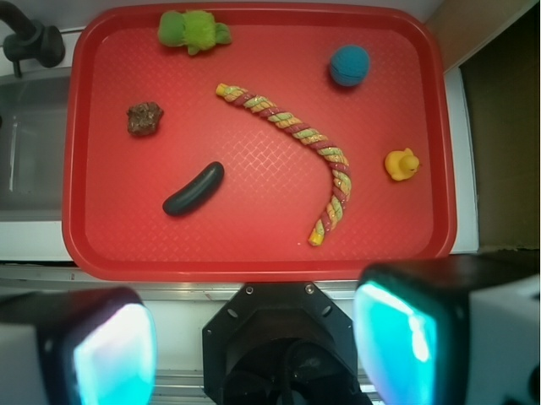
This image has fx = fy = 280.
Is point [445, 176] less than 30 inches out from the lens?
Yes
How far away from the viewer does the red tray at [254, 253] sit?
Approximately 11.2 inches
Estimate how far from the lens point [383, 83] is.
Approximately 11.9 inches
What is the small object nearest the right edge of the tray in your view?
A yellow rubber duck
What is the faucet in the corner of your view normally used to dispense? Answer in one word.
Water
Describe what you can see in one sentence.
A red tray beside a sink holds a green plush toy, a blue ball, a twisted rope-like object, a yellow toy duck, a brown lump and a dark elongated object, with gripper fingers at the bottom of the view.
